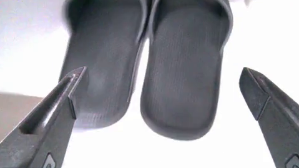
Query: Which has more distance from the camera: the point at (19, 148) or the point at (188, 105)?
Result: The point at (188, 105).
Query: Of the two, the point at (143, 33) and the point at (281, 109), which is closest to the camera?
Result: The point at (281, 109).
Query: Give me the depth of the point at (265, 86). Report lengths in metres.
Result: 0.100 meters.
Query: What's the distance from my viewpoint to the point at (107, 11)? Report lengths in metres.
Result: 0.214 meters.
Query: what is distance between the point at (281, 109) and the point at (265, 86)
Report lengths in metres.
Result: 0.017 meters.
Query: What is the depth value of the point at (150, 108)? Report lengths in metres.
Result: 0.178 meters.
